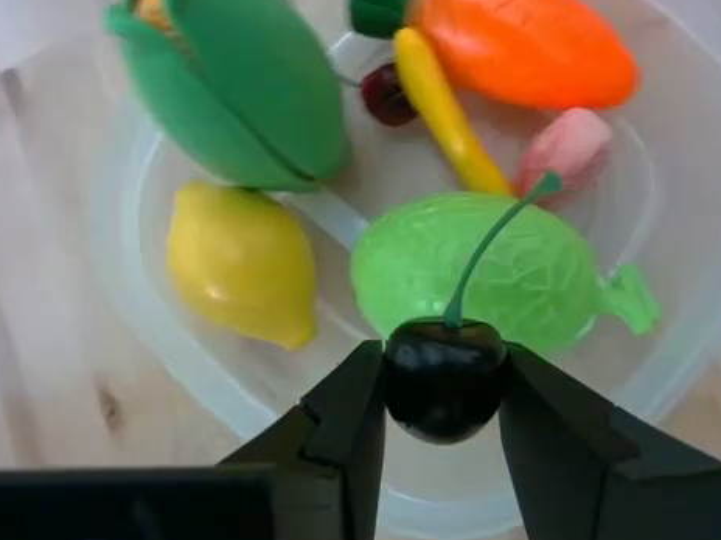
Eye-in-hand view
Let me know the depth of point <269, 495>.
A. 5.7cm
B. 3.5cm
B.

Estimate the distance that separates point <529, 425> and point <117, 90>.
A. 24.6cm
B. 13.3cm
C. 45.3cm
A.

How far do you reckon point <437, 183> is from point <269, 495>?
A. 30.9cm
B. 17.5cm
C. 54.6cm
B.

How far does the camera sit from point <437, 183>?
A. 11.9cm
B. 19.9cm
B.

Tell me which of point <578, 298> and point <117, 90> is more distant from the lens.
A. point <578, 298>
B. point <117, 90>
B.

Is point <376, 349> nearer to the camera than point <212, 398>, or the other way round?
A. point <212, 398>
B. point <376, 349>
B.

